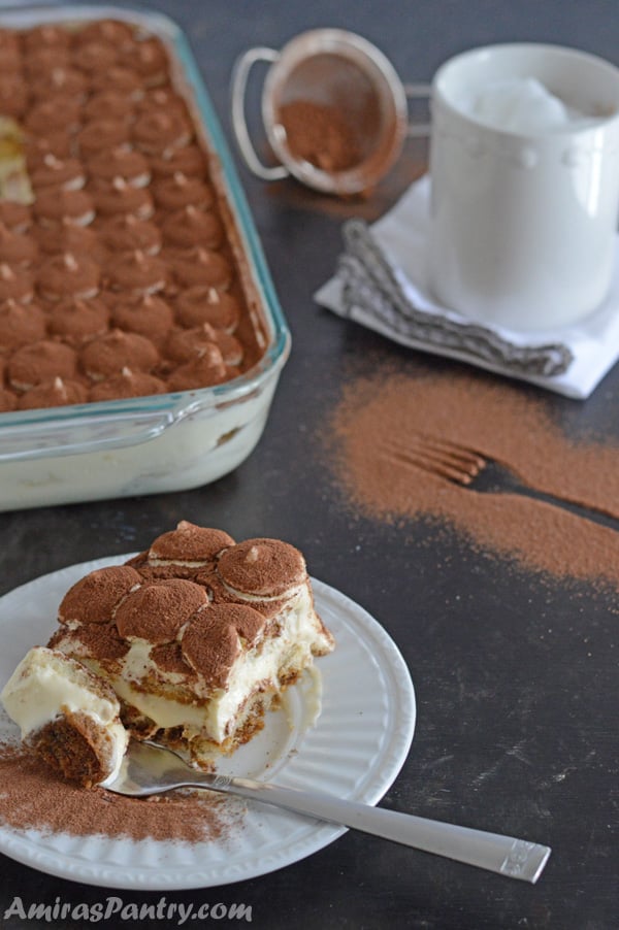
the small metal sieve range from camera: 36.6 inches
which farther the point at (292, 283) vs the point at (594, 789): the point at (292, 283)
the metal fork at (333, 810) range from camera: 23.8 inches
